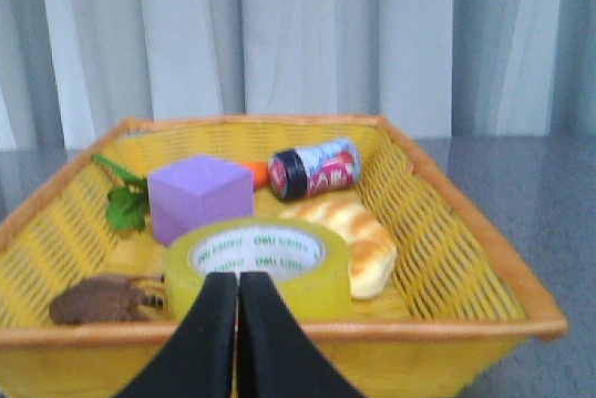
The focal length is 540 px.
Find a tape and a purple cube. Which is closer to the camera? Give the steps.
Tape: pixel (304, 255), depth ≈ 34.5 cm
Purple cube: pixel (201, 190), depth ≈ 40.1 cm
Depths: 34.5 < 40.1
Closer to the camera: tape
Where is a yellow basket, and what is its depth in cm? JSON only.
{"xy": [461, 300], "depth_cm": 29.2}
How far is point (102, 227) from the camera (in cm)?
43.6
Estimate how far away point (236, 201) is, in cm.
42.5
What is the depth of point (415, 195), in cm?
40.9
